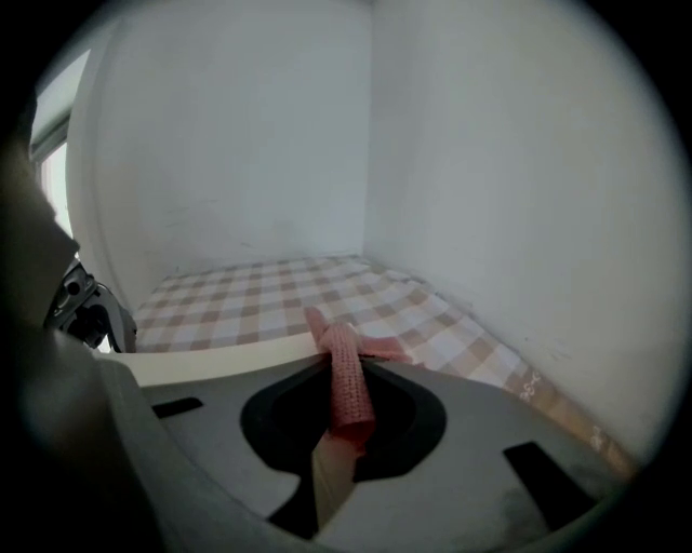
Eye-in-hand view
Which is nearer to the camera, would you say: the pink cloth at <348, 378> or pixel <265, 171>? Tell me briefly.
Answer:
Going with the pink cloth at <348, 378>.
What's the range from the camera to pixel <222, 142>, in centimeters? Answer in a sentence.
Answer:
Its depth is about 31.6 centimeters.
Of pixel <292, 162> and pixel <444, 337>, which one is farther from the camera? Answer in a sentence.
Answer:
Pixel <292, 162> is farther.
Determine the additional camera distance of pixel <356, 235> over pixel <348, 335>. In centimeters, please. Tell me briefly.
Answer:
Roughly 48.8 centimeters farther from the camera.
